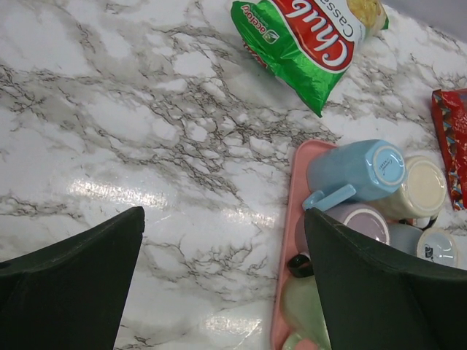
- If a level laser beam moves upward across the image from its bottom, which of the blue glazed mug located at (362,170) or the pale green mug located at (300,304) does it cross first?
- The pale green mug
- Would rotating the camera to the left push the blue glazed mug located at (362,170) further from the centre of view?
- Yes
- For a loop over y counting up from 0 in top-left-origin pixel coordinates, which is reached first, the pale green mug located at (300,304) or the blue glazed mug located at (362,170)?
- The blue glazed mug
